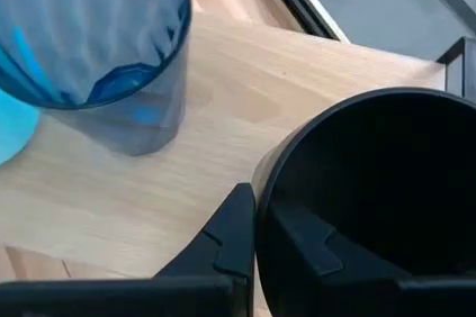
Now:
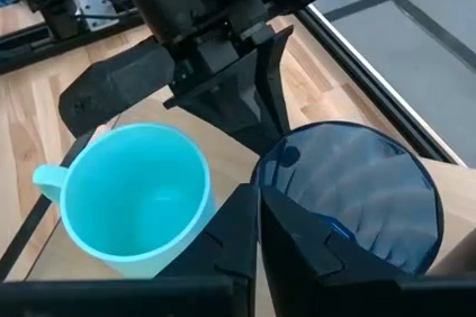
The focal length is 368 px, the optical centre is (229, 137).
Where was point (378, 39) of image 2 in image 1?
out of view
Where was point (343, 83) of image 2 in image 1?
out of view
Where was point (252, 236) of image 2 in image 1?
on the gripper
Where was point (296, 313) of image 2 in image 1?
on the gripper
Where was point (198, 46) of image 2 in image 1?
out of view
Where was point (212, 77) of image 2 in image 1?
out of view
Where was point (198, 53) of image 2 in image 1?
out of view
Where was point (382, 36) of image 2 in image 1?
out of view
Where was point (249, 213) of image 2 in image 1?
on the gripper
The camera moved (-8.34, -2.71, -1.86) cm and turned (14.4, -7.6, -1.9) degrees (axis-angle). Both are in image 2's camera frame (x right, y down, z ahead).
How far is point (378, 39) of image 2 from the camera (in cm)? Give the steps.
Same point in image 1: out of view, so can't triangulate
Depth by eye: about 182.2 cm
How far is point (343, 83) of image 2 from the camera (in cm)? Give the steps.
Same point in image 1: out of view, so can't triangulate
Depth by eye: about 54.8 cm
